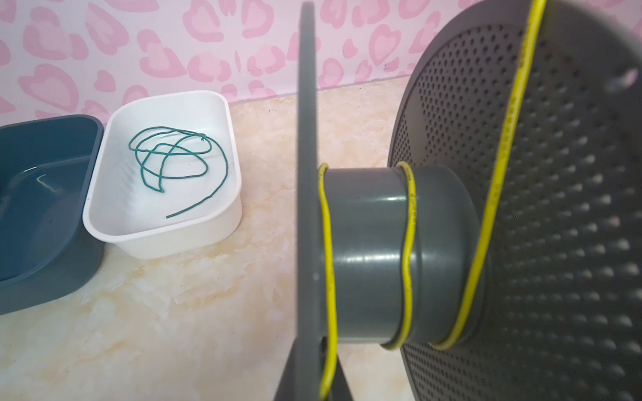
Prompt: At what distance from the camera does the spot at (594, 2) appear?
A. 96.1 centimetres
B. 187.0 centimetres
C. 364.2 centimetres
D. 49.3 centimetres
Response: D

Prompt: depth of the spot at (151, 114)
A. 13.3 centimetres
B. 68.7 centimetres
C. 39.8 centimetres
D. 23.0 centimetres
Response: C

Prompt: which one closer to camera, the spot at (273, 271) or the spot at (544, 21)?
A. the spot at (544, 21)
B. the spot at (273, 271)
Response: A

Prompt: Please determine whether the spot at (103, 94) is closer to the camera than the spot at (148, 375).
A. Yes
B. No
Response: B

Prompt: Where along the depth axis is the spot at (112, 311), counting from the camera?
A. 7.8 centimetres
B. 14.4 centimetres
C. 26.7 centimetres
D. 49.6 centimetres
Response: C

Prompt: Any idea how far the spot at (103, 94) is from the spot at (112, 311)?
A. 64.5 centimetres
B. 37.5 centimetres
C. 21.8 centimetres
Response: B

